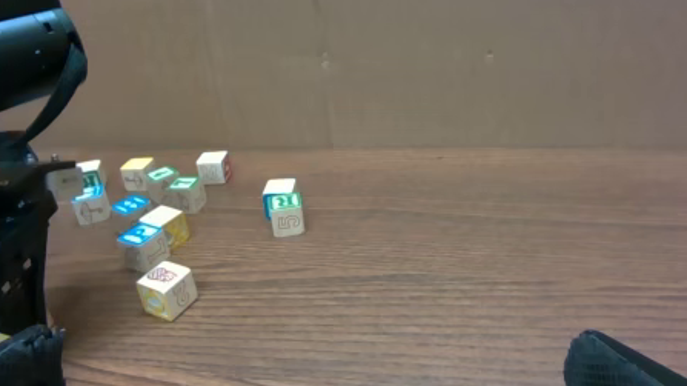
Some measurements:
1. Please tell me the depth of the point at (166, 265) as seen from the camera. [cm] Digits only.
39.8
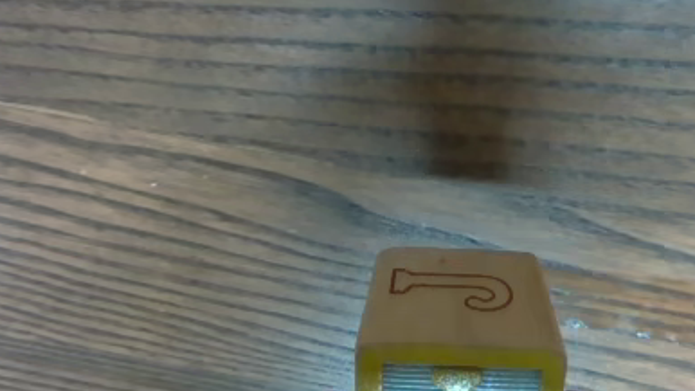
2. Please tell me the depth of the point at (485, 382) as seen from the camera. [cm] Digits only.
8.1
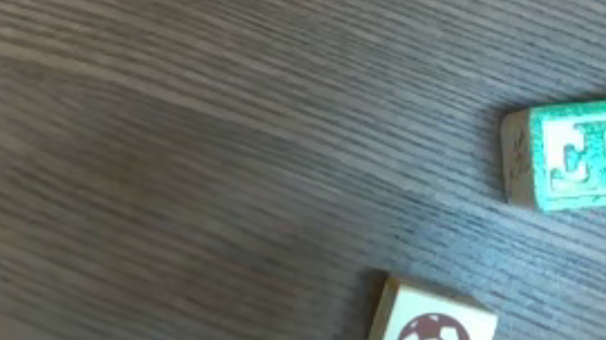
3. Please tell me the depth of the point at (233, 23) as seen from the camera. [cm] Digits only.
24.2
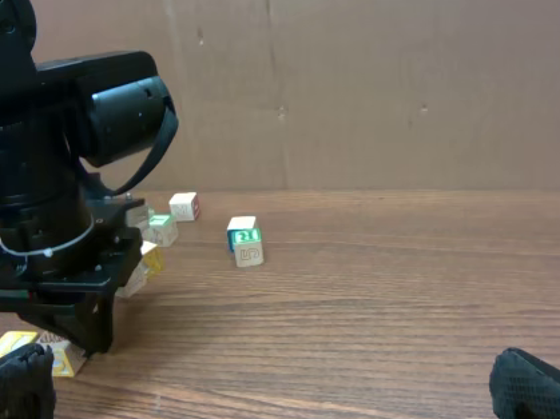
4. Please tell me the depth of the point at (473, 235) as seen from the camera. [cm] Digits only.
48.3
